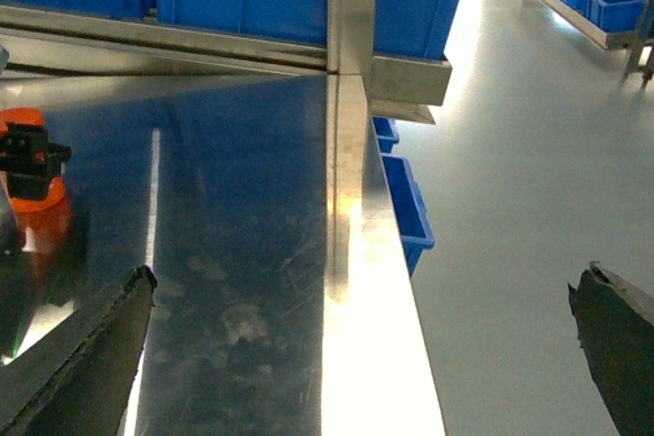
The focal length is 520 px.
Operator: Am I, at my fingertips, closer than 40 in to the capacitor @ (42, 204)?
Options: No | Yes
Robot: Yes
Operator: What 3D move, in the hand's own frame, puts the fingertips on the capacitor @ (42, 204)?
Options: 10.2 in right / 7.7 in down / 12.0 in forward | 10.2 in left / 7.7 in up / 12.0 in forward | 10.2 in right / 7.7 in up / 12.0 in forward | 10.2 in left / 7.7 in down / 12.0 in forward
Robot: 10.2 in left / 7.7 in down / 12.0 in forward
